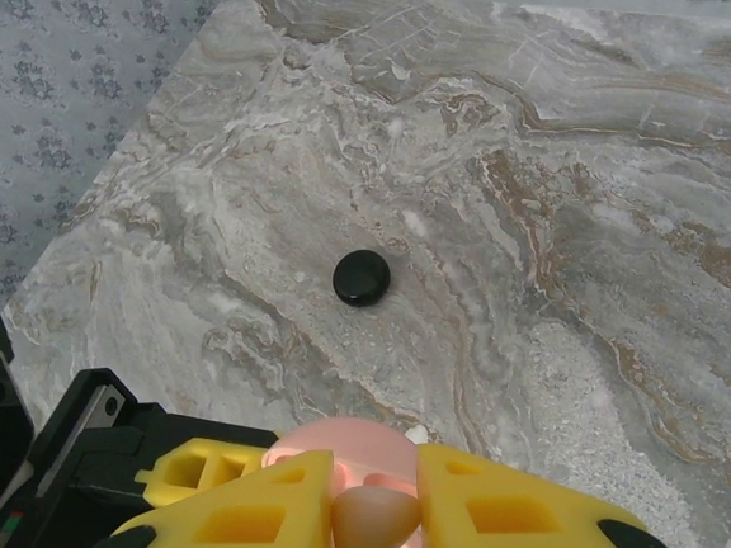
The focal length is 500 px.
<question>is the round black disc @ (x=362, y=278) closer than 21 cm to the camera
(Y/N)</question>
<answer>N</answer>
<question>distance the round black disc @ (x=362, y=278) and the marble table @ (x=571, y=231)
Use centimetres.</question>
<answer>They're about 16.6 cm apart.</answer>
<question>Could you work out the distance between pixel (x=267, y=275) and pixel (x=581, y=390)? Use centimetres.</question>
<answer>~28.3 cm</answer>
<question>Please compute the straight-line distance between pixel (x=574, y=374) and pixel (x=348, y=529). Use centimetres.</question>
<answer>That's roughly 28.8 cm.</answer>
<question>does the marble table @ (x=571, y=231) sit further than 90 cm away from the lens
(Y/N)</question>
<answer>N</answer>
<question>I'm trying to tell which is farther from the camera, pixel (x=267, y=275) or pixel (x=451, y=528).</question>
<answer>Pixel (x=267, y=275) is the more distant one.</answer>
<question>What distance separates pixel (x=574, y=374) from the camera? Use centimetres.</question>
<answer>Close to 33.4 cm.</answer>
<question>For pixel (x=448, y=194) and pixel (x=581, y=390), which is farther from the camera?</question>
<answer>Pixel (x=448, y=194) is more distant.</answer>
